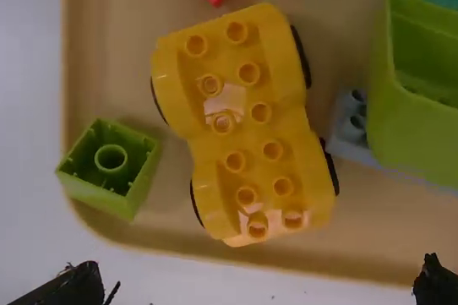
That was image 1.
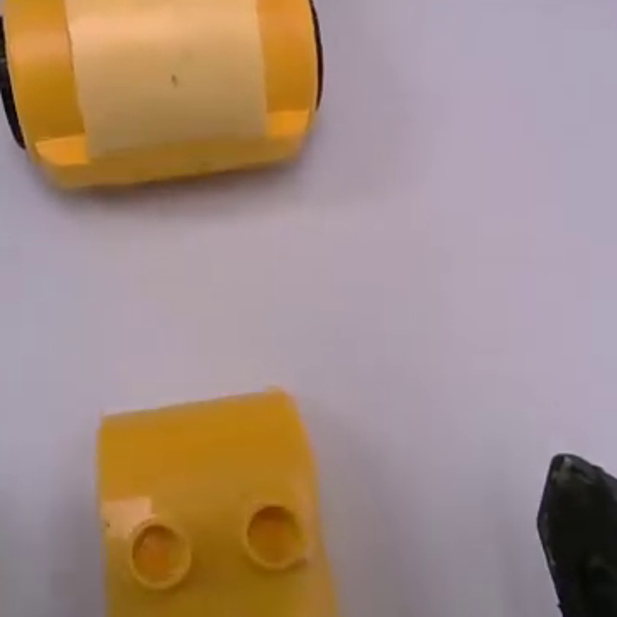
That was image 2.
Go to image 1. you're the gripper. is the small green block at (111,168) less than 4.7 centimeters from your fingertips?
Nope
